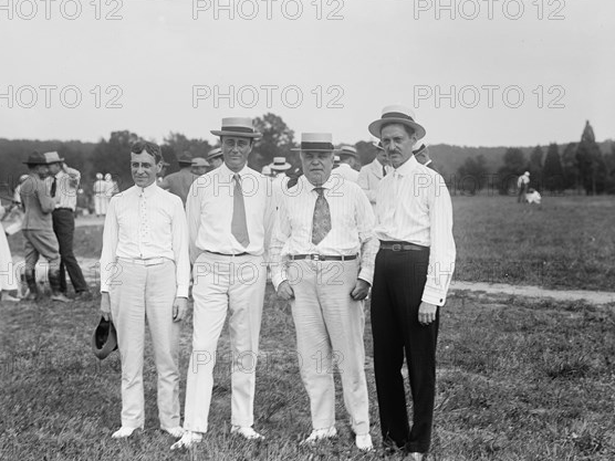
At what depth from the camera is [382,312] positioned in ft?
14.0

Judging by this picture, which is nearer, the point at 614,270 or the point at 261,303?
the point at 261,303

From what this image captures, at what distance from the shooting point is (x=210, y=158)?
9928 mm

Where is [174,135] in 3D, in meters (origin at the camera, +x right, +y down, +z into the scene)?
(-9.68, -6.91, 48.28)

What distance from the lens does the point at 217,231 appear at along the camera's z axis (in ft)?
15.1

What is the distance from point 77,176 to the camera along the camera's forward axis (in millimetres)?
10725

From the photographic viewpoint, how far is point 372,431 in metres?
4.79

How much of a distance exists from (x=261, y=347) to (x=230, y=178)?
291 centimetres

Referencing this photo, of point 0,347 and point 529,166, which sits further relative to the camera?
point 529,166

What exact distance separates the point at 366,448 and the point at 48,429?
2220 mm

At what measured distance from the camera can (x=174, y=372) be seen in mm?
4624

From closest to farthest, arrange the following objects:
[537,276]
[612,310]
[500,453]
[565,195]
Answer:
[500,453] < [612,310] < [537,276] < [565,195]

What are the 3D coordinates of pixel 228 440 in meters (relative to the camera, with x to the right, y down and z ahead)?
(-0.51, 1.36, 4.30)

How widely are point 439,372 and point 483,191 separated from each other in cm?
3954

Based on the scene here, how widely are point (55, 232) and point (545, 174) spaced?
25382 millimetres

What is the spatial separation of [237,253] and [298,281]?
464 mm

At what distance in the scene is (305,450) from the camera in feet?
13.9

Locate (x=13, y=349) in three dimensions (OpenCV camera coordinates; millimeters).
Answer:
(-3092, 1258, 6976)

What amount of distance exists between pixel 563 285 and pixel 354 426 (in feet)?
25.1

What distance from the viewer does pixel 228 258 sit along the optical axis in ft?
15.0

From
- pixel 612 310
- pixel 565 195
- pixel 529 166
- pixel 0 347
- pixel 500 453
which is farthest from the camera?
pixel 565 195

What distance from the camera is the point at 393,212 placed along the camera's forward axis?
13.9ft

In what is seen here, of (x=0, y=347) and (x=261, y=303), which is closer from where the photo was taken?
(x=261, y=303)
